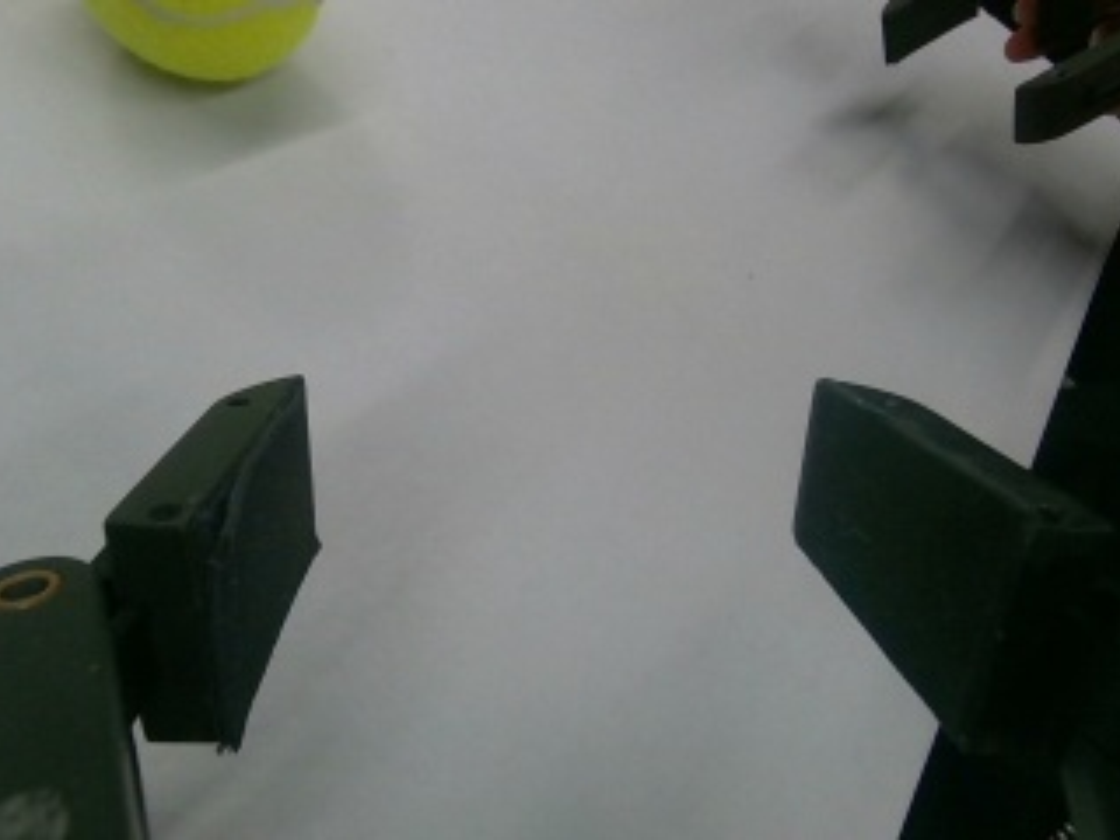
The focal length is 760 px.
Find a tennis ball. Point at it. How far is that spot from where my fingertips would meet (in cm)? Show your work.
Where the fingertips would meet: at (547, 433), depth ≈ 11.2 cm
Tennis ball: at (208, 40), depth ≈ 18.2 cm
Ahead = object depth - fingertip depth = 18.2 - 11.2 = 7.0 cm
Right of the fingertips ≈ -7.5 cm
Down from the fingertips ≈ -9.4 cm
Straight-line distance = √(ahead² + right² + down²) = √(7.0² + (-7.5)² + (-9.4)²) = 13.9 cm
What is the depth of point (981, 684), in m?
0.074
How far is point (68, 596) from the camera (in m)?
0.065
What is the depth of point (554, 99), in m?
0.267
